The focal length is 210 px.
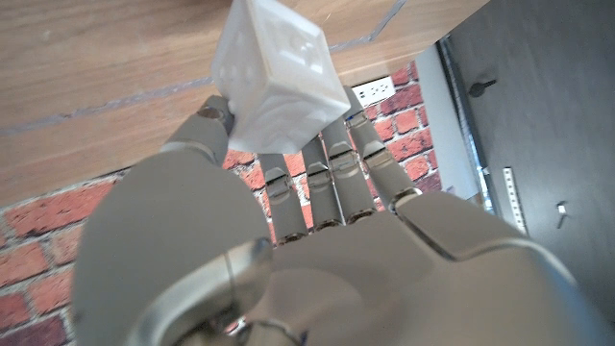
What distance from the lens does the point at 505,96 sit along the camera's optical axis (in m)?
1.284

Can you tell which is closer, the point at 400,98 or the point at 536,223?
the point at 400,98

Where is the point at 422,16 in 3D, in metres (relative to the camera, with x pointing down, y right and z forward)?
(-0.217, 0.174, 0.313)

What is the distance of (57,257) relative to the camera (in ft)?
1.389

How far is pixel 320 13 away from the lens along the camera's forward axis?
8.54 inches

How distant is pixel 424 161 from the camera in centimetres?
68.8

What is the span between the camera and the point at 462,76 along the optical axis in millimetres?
1474

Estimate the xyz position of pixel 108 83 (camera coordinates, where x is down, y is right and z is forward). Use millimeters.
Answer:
(-80, -179, 197)

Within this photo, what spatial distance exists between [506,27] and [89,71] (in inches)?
69.82

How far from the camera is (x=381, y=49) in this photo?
0.370 meters

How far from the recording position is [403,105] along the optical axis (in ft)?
2.196

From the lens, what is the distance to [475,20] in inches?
50.99

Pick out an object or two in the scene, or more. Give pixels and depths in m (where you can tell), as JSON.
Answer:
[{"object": "table", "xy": [96, 66], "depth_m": 0.174}, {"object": "box", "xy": [279, 86]}]

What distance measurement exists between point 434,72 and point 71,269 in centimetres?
199.1

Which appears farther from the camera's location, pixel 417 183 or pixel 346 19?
pixel 417 183

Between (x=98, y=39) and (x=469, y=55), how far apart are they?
1.862m

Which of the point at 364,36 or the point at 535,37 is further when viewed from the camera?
the point at 535,37

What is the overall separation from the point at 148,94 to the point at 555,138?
1.786 meters
